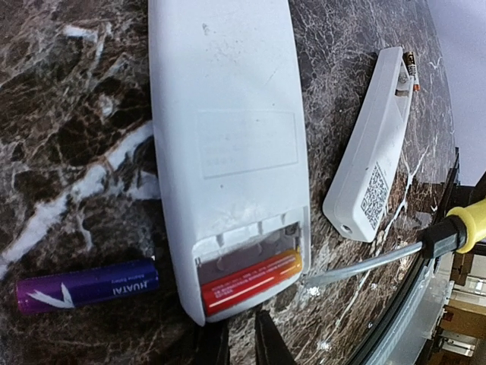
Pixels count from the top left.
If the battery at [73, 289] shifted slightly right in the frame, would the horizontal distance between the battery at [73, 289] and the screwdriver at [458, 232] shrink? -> yes
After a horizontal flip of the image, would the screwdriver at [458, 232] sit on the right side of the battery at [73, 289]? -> no
